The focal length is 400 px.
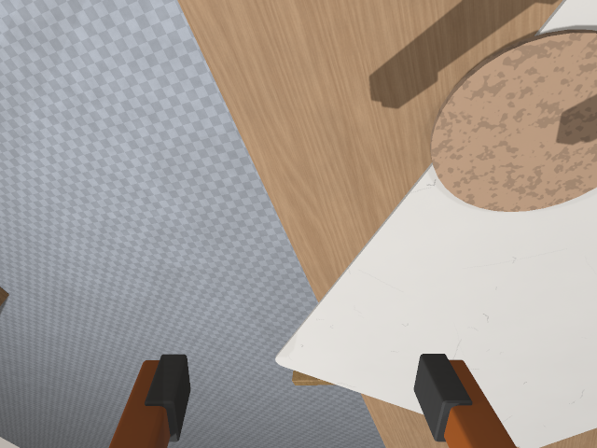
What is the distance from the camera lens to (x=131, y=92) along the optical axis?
116.7 cm

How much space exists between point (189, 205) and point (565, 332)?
4.315ft

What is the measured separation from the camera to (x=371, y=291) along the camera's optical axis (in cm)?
26.9

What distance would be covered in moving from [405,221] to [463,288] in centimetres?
6.8

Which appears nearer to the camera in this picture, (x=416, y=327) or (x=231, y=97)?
(x=231, y=97)

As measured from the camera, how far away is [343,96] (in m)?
0.18

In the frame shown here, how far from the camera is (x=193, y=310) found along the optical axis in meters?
1.90

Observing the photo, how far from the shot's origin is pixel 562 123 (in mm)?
176

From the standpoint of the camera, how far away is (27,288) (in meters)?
1.96

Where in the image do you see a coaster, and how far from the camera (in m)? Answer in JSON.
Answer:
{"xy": [545, 120], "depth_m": 0.175}

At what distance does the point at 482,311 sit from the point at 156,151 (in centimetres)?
122.9

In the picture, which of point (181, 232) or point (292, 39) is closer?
point (292, 39)

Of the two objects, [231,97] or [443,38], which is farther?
[231,97]

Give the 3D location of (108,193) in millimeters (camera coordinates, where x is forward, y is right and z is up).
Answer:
(1453, -715, 114)

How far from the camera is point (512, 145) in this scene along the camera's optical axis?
184 mm

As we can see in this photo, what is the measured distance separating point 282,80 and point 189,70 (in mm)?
1037

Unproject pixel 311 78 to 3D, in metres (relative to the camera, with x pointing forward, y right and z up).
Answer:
(0.179, 0.005, 0.065)

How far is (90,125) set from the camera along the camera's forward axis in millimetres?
1260
